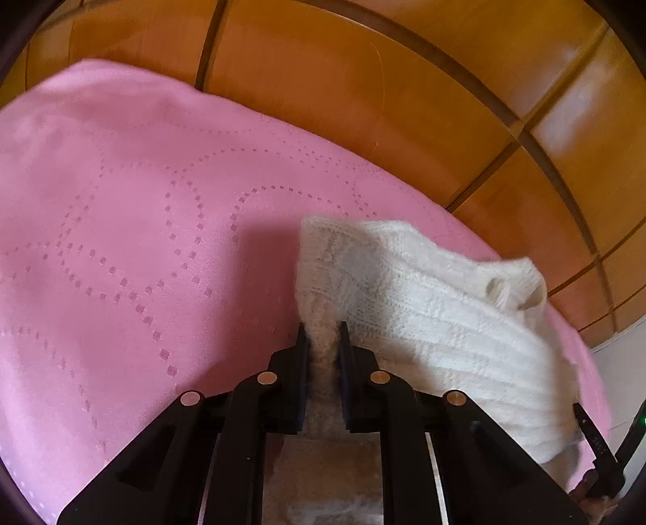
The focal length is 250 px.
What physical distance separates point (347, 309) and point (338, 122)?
0.228m

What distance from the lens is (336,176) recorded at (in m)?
0.223

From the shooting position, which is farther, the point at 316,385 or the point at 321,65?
the point at 321,65

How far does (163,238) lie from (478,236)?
37.3 centimetres

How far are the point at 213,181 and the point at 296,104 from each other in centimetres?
16.5

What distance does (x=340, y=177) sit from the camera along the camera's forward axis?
8.84 inches

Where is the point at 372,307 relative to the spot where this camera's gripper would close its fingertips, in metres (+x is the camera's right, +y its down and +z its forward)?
(0.028, -0.013, 0.004)

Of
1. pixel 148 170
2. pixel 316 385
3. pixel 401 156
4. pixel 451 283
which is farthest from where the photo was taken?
pixel 401 156

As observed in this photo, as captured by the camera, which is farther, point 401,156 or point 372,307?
point 401,156

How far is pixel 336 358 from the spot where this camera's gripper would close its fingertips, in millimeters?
28

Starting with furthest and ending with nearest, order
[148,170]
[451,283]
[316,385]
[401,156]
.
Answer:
[401,156] > [451,283] > [148,170] > [316,385]

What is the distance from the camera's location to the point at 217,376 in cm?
9.1

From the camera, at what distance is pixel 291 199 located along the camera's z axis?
17.3cm

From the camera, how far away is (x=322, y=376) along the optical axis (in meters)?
0.102

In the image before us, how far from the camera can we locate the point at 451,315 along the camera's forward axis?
0.152 metres

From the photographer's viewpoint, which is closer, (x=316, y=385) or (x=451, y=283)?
(x=316, y=385)

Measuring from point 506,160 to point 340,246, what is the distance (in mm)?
271

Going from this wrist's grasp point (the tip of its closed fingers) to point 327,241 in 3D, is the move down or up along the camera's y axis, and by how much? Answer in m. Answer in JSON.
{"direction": "up", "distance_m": 0.049}

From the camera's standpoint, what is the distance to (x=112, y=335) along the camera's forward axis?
76 mm

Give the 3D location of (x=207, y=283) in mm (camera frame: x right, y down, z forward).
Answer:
(-55, 7, 111)

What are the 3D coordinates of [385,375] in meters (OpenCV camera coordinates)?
(0.022, 0.036, 0.077)

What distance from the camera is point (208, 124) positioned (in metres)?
0.191

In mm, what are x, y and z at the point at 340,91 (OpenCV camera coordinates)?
(21, -193, 222)

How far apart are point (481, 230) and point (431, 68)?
239 mm

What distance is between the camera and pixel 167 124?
0.554 ft

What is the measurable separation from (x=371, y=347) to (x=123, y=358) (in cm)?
12.2

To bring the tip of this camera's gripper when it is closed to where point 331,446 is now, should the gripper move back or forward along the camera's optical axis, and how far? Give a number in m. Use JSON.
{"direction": "back", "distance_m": 0.037}
